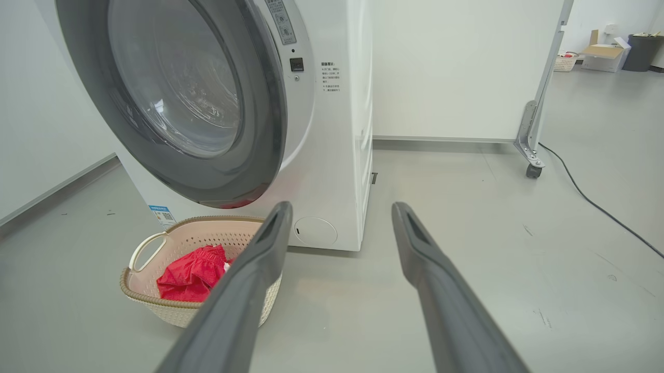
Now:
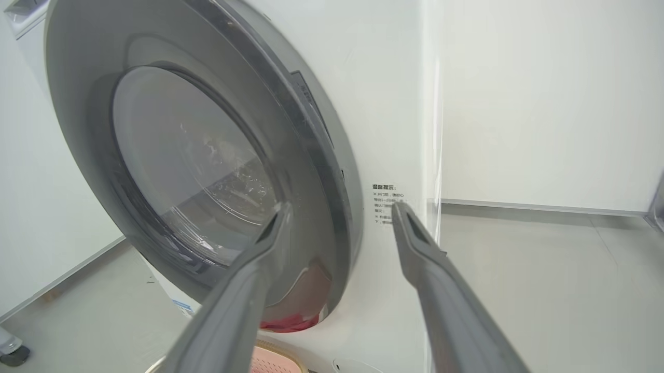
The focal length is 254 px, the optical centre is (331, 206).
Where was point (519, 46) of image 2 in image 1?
[380, 16]
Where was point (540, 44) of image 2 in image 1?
[393, 16]
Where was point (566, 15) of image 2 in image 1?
out of view
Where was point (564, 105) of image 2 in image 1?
[409, 63]
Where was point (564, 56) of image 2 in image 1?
[407, 26]
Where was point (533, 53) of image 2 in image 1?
[389, 22]
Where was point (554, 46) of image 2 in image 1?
[402, 19]
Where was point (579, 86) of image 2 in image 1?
[417, 49]
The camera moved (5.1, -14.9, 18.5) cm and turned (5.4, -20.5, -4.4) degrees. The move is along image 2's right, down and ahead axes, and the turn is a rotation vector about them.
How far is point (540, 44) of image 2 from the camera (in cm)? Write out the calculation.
Same point in image 1: (393, 16)
Lens distortion: too large to triangulate
Depth ≈ 54.8 cm
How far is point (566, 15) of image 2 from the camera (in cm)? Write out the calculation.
Same point in image 1: out of view, so can't triangulate
Depth ≈ 50.1 cm
